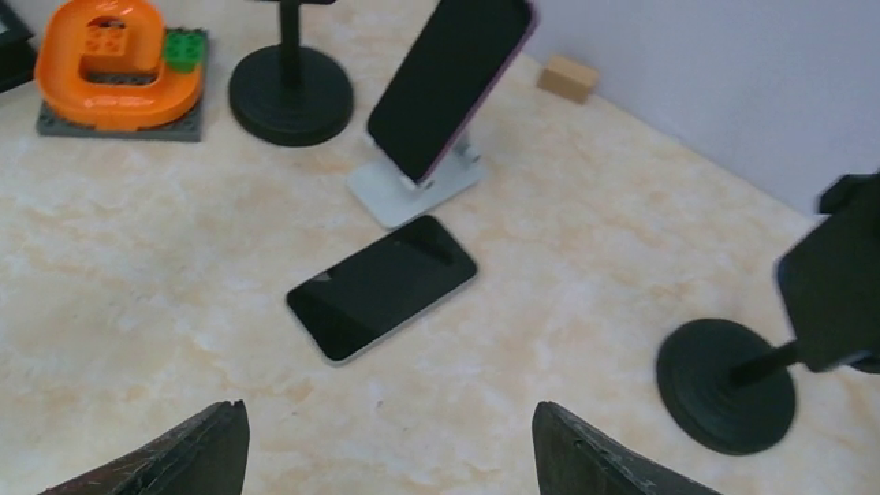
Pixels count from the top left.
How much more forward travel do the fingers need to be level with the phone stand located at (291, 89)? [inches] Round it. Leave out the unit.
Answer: 16
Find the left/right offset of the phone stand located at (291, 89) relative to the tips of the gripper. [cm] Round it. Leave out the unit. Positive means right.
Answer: -9
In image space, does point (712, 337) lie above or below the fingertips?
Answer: above
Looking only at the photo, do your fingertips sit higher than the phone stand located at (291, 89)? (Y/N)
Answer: N
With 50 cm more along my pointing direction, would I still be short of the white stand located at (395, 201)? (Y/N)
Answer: N
